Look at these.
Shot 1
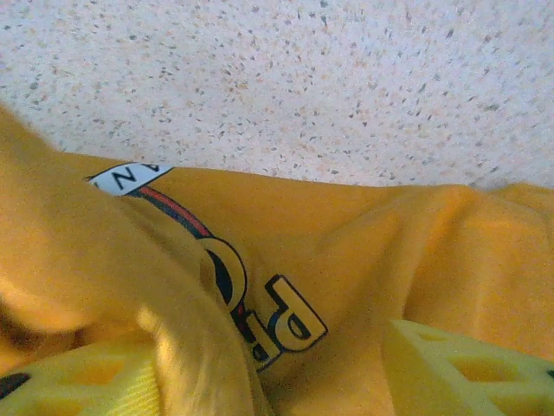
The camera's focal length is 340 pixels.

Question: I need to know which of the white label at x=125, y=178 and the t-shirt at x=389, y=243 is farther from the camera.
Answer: white label

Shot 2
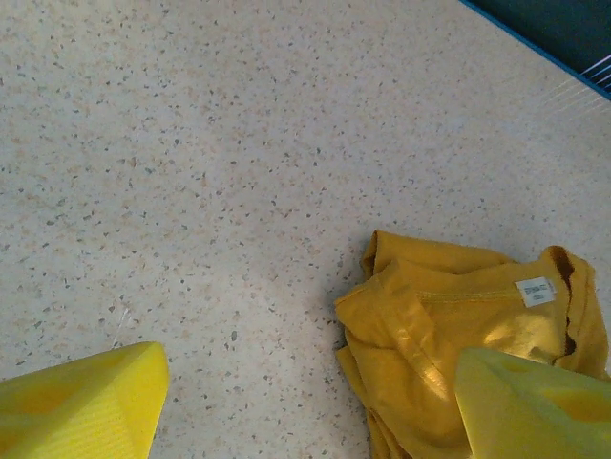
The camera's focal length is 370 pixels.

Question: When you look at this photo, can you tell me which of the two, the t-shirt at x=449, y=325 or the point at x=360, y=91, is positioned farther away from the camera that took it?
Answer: point at x=360, y=91

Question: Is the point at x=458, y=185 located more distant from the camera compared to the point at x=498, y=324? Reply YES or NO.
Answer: YES

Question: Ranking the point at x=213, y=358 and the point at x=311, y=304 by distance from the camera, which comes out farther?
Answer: point at x=311, y=304

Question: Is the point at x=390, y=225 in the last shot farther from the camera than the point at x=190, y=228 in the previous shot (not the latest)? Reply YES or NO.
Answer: YES

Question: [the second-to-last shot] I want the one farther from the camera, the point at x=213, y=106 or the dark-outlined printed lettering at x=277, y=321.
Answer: point at x=213, y=106

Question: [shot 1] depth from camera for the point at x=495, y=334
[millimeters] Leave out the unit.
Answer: 133

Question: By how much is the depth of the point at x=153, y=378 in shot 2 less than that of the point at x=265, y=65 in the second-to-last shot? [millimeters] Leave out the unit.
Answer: 101

